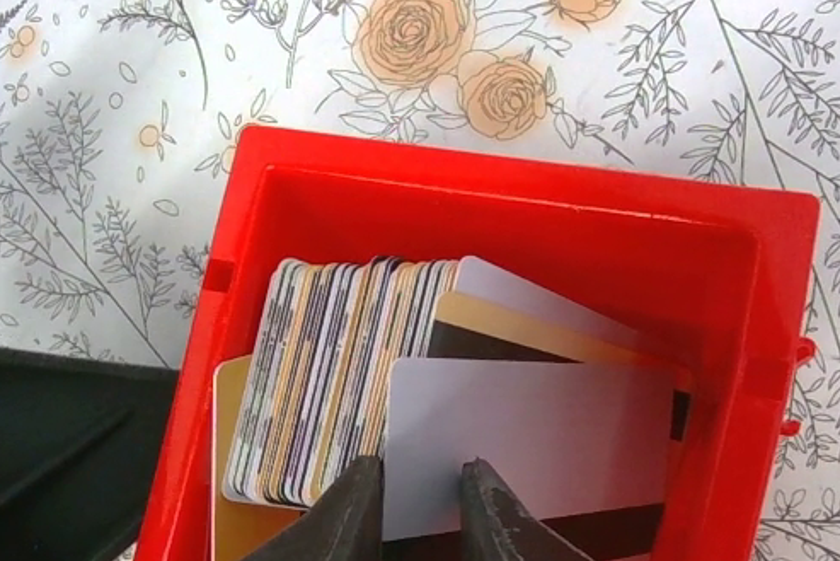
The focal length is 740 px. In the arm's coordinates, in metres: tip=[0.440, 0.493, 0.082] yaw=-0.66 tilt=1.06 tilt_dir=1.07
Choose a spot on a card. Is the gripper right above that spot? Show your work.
Card: pixel (564, 425)
Spot straight below the gripper: (420, 474)
Error right in the picture ≈ 0.028 m
Error up in the picture ≈ 0.011 m
Picture right, in the arm's axes = (cos(yaw), sin(yaw)) = (cos(-0.66), sin(-0.66)) = (0.790, -0.613)
Picture up, in the arm's axes = (-sin(yaw), cos(yaw)) = (0.613, 0.790)
Move = error right * picture right + error up * picture up = 0.028 * (0.790, -0.613) + 0.011 * (0.613, 0.790) = (0.029, -0.008) m
Goal = tip + move = (0.440, 0.493) + (0.029, -0.008) = (0.469, 0.485) m
Length of the move = sqrt(0.029^2 + (-0.008)^2) = 0.030 m
Lined up (within 0.02 m)? 0.030 >= 0.02, so no
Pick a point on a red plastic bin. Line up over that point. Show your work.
Red plastic bin: pixel (680, 254)
Spot straight below the gripper: (420, 474)
Error right in the picture ≈ 0.053 m
Error up in the picture ≈ 0.045 m
Picture right, in the arm's axes = (cos(yaw), sin(yaw)) = (cos(-0.66), sin(-0.66)) = (0.790, -0.613)
Picture up, in the arm's axes = (-sin(yaw), cos(yaw)) = (0.613, 0.790)
Move = error right * picture right + error up * picture up = 0.053 * (0.790, -0.613) + 0.045 * (0.613, 0.790) = (0.069, 0.003) m
Goal = tip + move = (0.440, 0.493) + (0.069, 0.003) = (0.509, 0.496) m
Length of the move = sqrt(0.069^2 + 0.003^2) = 0.069 m
Lined up before moving (within 0.02 m)? 0.069 >= 0.02, so no
